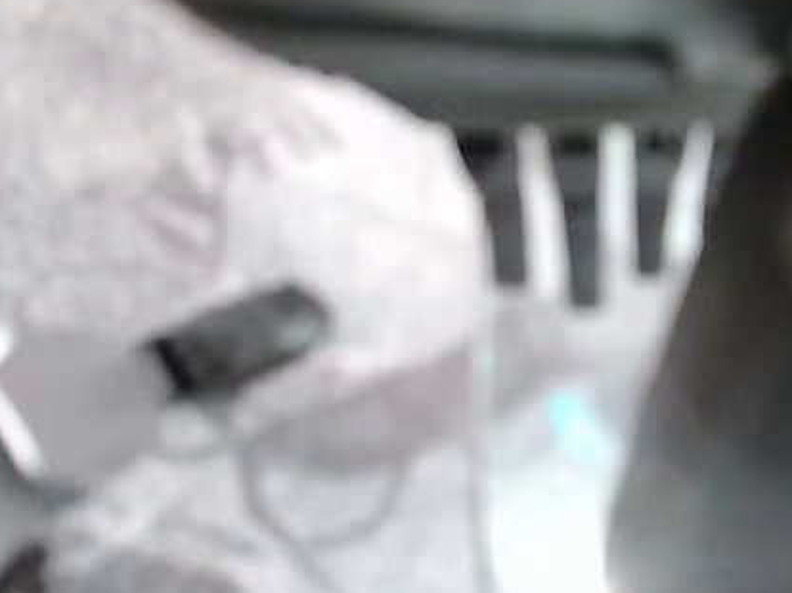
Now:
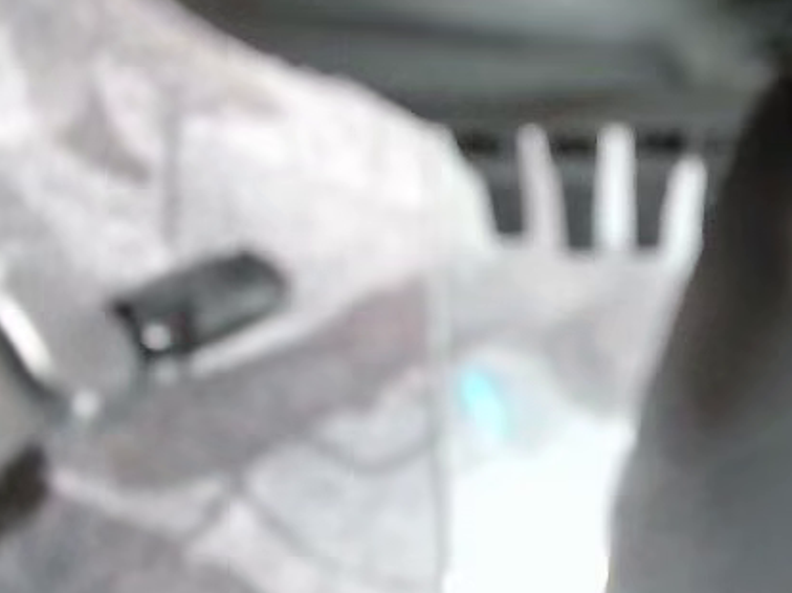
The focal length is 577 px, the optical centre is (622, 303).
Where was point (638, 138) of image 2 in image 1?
on the gripper
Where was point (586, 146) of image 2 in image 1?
on the gripper
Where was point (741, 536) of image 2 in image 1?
on the gripper
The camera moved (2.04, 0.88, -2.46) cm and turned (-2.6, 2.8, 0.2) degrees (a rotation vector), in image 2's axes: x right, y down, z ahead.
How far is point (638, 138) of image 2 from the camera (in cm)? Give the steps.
Same point in image 1: it moves with the camera, so can't triangulate
Depth ≈ 12.0 cm
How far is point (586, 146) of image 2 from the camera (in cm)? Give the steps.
Same point in image 1: it moves with the camera, so can't triangulate
Depth ≈ 11.8 cm
